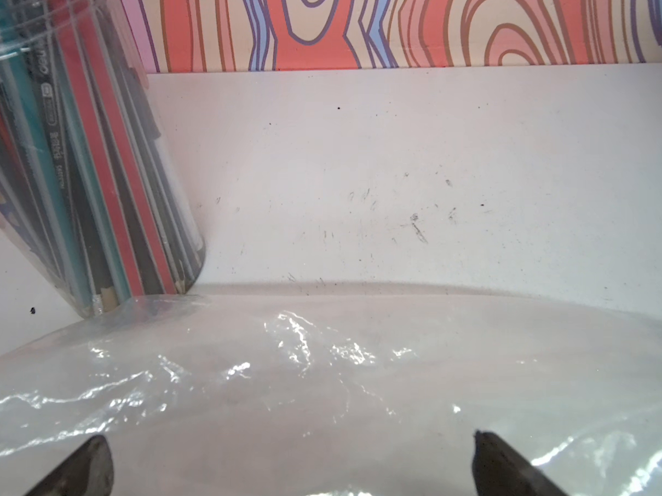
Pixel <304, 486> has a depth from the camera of 152 millimetres.
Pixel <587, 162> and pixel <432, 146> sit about 107 millimetres from each other.
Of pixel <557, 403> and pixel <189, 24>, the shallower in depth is pixel <557, 403>.
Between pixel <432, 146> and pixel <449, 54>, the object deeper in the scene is pixel <449, 54>.
